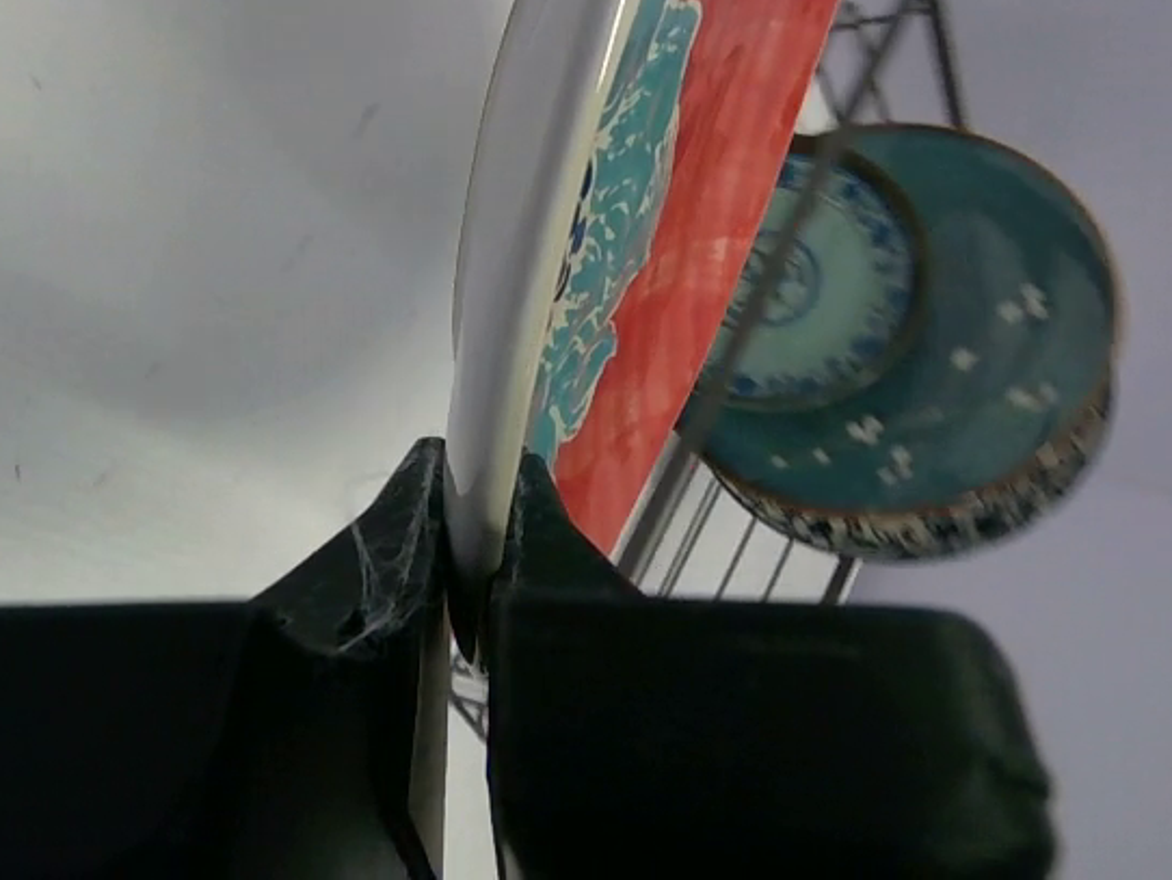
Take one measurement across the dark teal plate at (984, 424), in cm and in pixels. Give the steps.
Real span: about 20.5 cm
Edges: (850, 554), (1037, 167)
Apparent span = sqrt((1037 - 850)^2 + (554 - 167)^2) = 430 px
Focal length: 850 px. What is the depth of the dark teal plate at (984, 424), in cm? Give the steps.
Depth = focal length * real span / apparent span = 850 * 20.5 / 430 = 40.5 cm
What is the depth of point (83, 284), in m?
0.26
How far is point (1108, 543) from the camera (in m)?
0.85
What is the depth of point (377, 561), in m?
0.09
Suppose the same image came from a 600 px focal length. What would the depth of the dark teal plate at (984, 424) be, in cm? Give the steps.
Depth = focal length * real span / apparent span = 600 * 20.5 / 430 = 28.6 cm
